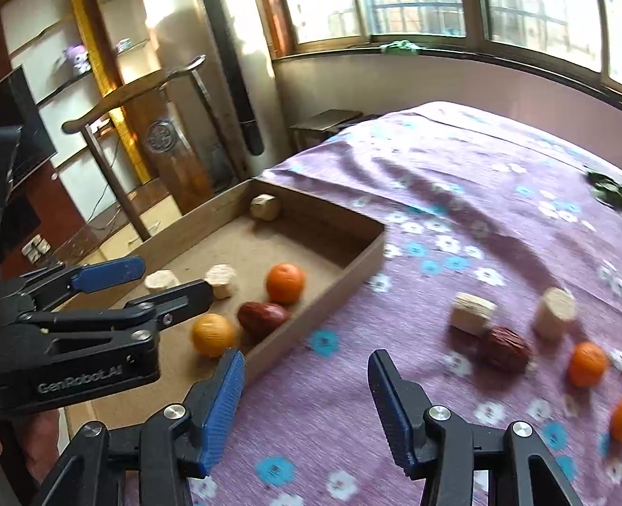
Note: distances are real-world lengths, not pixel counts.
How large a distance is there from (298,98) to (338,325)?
6.489 feet

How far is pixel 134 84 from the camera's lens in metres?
0.595

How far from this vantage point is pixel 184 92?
63.22 inches

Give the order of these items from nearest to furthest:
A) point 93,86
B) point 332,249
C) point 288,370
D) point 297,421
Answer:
point 297,421
point 288,370
point 332,249
point 93,86

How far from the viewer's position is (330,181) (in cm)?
39.3

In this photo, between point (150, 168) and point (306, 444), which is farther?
point (150, 168)

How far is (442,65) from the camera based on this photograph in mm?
1044

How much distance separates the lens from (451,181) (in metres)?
0.354

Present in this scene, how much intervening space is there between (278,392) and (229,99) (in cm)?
194.4

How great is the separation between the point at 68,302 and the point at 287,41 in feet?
6.954

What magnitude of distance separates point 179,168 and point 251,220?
55.5 cm

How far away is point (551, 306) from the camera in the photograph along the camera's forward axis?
0.534 ft

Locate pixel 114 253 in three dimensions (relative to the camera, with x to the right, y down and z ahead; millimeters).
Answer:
(-1153, -19, 1446)

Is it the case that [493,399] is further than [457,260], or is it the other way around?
[457,260]

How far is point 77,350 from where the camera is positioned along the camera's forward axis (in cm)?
7.5

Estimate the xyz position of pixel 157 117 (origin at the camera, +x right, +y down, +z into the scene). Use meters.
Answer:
(-0.431, -0.396, 0.692)

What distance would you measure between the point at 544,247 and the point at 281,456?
31.4 cm

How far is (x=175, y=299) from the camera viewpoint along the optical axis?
133 millimetres

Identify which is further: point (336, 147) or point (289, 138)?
point (289, 138)

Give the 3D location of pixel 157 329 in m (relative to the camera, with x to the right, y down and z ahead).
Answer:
(-0.064, 0.030, 0.106)

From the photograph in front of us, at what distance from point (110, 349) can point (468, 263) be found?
0.902ft

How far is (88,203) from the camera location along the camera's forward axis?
159.3cm

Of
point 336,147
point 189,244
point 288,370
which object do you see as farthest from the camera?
point 336,147
